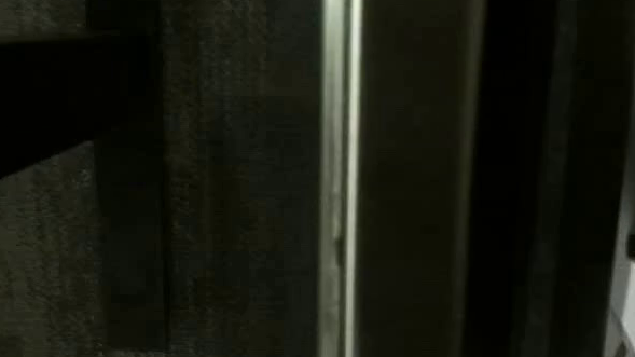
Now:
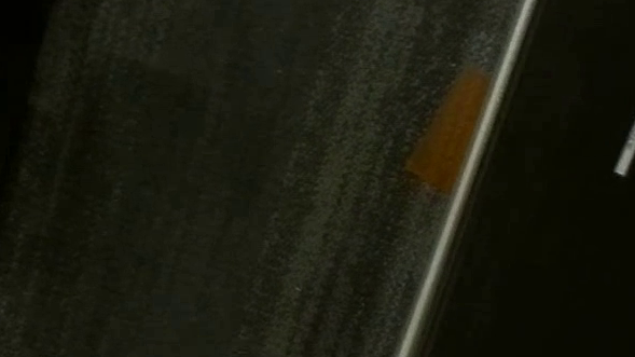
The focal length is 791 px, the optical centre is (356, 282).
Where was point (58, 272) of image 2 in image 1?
[230, 304]
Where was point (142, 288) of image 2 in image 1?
[307, 299]
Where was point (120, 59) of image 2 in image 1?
[232, 99]
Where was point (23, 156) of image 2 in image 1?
[171, 212]
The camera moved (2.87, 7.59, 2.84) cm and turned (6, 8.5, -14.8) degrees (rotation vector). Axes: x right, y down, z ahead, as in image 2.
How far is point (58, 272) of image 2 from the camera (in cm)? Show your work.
Match in image 1: (230, 304)
Lens distortion: small
Without the rotation = (230, 304) rotated by (-6, -8.5, 14.8) degrees = (93, 339)
Disparity in y = 339 - 272 = 67 px
Pixels from centre = 339 - 282 = 57 px
Depth = (focal length * move down - pixels from centre * move ahead) / disparity = (791 * 7.59 - 57 * 2.84) / 67 = (6003.69 - 161.88) / 67 = 5841.81 / 67 = 87.2 cm
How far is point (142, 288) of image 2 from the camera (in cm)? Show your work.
Match in image 1: (307, 299)
Lens distortion: small
Without the rotation = (307, 299) rotated by (-6, -8.5, 14.8) degrees = (174, 354)
Disparity in y = 354 - 288 = 66 px
Pixels from centre = 354 - 282 = 72 px
Depth = (focal length * move down - pixels from centre * move ahead) / disparity = (791 * 7.59 - 72 * 2.84) / 66 = (6003.69 - 204.48) / 66 = 5799.21 / 66 = 87.9 cm
